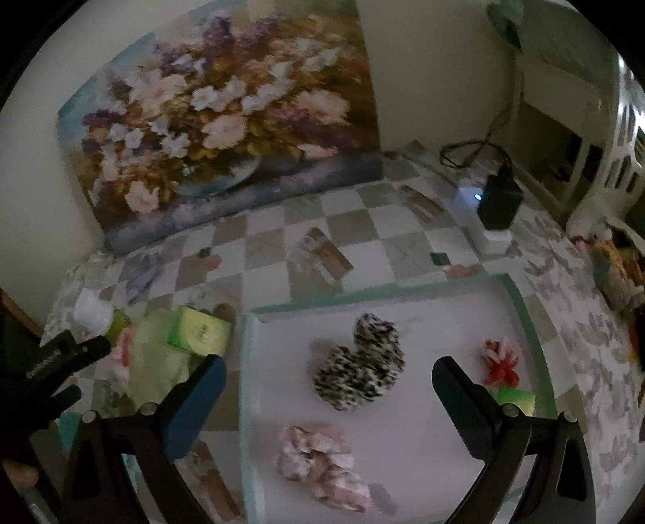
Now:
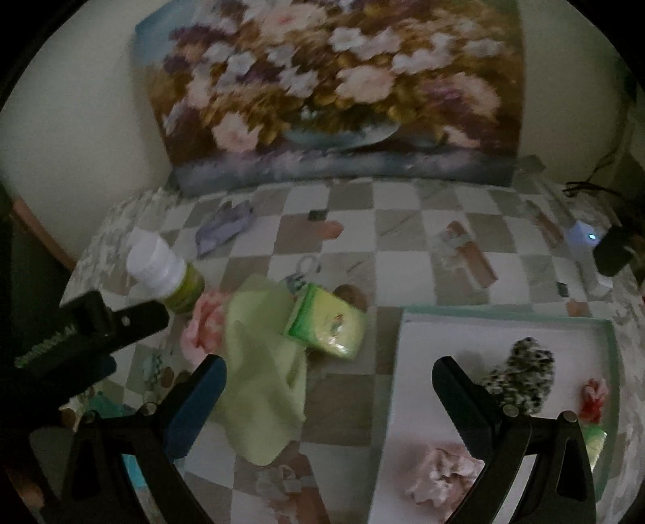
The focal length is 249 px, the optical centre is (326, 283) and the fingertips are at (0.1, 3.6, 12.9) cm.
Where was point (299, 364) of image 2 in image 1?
[182, 368]
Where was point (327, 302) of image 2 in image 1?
[194, 317]
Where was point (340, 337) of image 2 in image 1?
[207, 343]
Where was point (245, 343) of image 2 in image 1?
[146, 356]
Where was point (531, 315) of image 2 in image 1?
[385, 292]
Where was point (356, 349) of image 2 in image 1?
[222, 350]
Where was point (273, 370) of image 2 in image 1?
[166, 374]
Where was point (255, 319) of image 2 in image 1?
[153, 339]
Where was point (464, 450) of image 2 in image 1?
[329, 428]
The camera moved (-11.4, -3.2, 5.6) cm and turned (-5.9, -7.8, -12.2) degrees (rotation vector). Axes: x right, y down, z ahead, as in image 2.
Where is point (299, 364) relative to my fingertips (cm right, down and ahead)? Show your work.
Match in image 1: (182, 368)
Lens distortion: too large to triangulate
Estimated depth ≈ 19.4 cm
Right of the camera ≈ -2.2 cm
Down from the camera ≈ 6.5 cm
From the fingertips = (right, down, depth) − fingertips = (-2.2, 6.5, 19.4) − (0.1, 3.6, 12.9) = (-2.3, 2.9, 6.5) cm
If I closed now, would that point be between the fingertips? no
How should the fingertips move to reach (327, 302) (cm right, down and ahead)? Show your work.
Match in image 1: (194, 317)
Lens distortion: too large to triangulate
Estimated depth ≈ 20.4 cm
Right of the camera = (x − centre x) × depth / focal length = (327 − 326) × 20.4 / 249 = 0.1 cm
Down from the camera = (y − centre y) × depth / focal length = (302 − 283) × 20.4 / 249 = 1.6 cm
From the fingertips = (right, down, depth) − fingertips = (0.1, 1.6, 20.4) − (0.1, 3.6, 12.9) = (0.0, -2.0, 7.5) cm
If I closed now, would that point be between the fingertips? no
